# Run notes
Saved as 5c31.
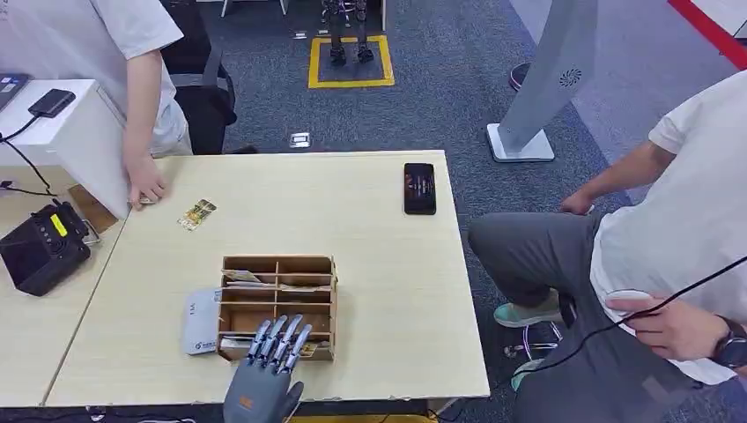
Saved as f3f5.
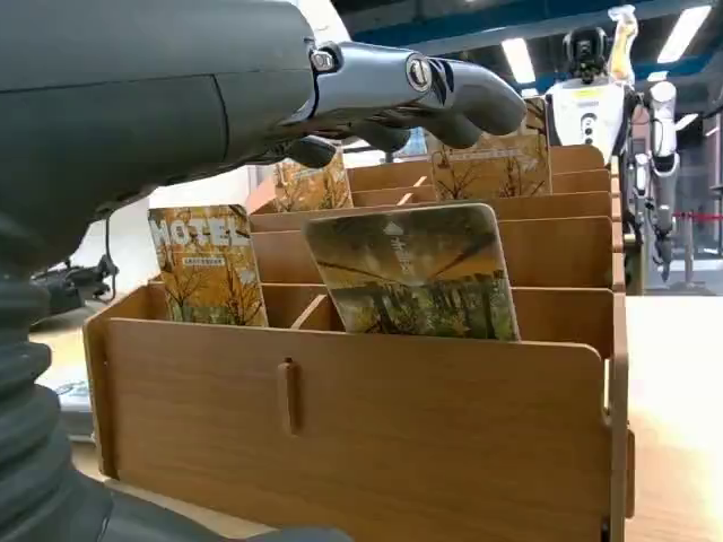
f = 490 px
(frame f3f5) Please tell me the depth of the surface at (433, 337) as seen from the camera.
I'd estimate 130 millimeters.

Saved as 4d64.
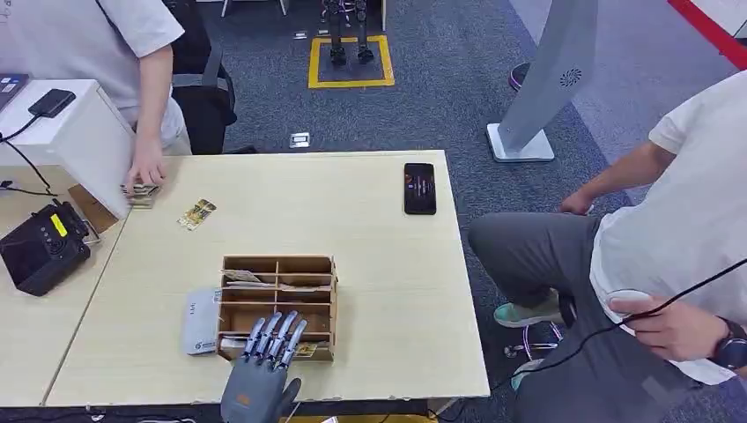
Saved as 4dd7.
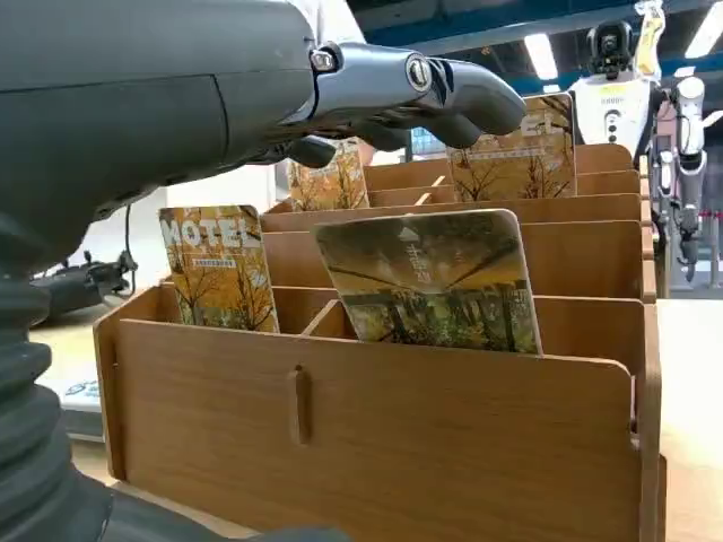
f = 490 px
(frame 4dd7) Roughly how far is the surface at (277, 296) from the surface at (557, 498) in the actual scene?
It's about 106 millimeters.

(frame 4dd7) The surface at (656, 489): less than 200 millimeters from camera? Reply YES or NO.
YES

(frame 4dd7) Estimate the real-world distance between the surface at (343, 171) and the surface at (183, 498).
Roughly 158 millimeters.

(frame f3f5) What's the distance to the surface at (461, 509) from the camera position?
134 millimeters or so.

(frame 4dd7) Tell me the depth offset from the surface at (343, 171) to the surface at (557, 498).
About -129 millimeters.

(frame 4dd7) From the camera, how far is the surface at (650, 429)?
About 104 millimeters.

